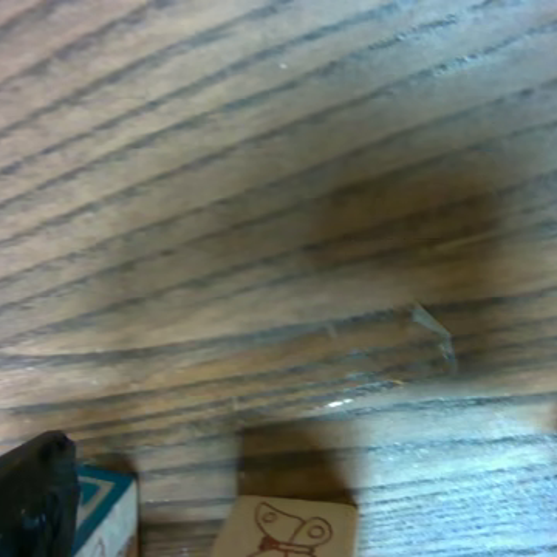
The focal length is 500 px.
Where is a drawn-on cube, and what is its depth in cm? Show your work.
Location: (287, 529)
Edges: (223, 526), (356, 526)
Apparent size = 356 - 223 = 133 px
Physical size ≈ 3.0 cm
Depth = focal length * physical size / apparent size = 500 * 3.0 / 133 = 11.3 cm
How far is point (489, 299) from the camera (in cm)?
10.2
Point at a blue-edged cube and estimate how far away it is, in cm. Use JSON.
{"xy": [105, 503], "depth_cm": 11.2}
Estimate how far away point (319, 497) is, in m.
0.118
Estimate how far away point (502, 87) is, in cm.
9.2
